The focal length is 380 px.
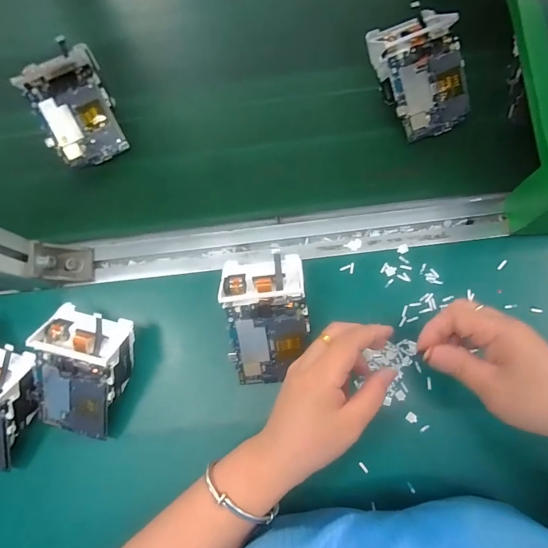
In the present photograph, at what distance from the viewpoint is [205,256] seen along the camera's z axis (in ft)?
1.352

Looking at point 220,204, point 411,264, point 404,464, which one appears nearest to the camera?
point 404,464

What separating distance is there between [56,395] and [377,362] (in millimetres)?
303

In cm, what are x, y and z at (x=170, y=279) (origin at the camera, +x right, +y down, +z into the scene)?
(-10.6, 0.8, 40.5)

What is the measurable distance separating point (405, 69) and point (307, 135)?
12.1 cm

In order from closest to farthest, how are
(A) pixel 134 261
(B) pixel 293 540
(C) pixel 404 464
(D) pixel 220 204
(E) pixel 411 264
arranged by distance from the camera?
(B) pixel 293 540
(C) pixel 404 464
(E) pixel 411 264
(A) pixel 134 261
(D) pixel 220 204

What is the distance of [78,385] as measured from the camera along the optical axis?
1.135ft

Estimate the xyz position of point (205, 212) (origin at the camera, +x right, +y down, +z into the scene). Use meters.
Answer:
(-0.083, -0.074, 0.493)

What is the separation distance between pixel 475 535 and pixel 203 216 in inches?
16.55

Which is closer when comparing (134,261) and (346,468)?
(346,468)

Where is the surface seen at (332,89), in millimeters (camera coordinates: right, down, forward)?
(69, -209, 458)

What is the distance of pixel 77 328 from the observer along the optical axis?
35.5 cm

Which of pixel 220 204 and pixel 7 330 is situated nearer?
pixel 7 330

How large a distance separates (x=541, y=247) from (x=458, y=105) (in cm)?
16.3

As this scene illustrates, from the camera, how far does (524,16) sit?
32.9cm

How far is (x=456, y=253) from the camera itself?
1.227 ft

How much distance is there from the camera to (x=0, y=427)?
13.64 inches

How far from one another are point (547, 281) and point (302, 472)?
0.983 feet

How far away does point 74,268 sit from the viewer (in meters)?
0.401

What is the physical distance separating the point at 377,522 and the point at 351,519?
2.0cm

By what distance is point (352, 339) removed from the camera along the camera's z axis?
0.272 metres

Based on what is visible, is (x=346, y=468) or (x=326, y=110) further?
(x=326, y=110)

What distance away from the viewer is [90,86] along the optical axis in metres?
0.415
